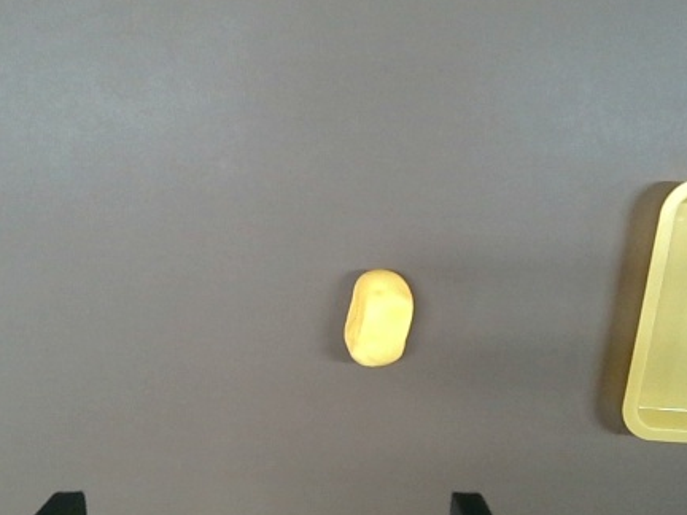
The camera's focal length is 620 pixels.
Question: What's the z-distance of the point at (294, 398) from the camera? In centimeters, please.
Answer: About 62.3 cm.

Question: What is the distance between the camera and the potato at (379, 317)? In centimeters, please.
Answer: About 56.2 cm.

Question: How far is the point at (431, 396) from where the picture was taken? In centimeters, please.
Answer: About 63.0 cm.

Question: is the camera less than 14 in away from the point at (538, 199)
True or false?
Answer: False.

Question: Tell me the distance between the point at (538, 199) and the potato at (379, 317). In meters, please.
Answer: About 0.196 m.

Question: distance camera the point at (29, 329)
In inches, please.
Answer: About 23.5 in.

